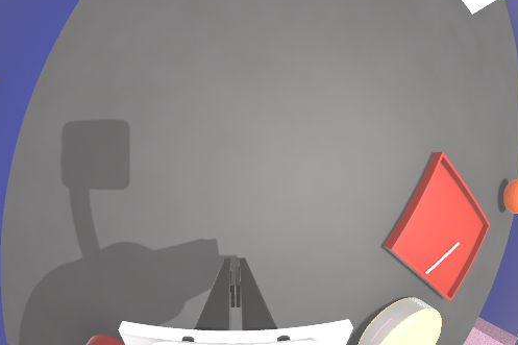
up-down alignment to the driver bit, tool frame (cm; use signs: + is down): 4.5
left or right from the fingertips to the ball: right
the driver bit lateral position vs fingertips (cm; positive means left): -20.0
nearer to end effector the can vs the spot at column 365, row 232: spot at column 365, row 232
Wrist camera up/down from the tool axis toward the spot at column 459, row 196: up
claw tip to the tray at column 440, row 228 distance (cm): 19.8
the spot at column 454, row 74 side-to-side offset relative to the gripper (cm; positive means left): -23.7
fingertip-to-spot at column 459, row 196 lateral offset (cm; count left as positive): -22.3
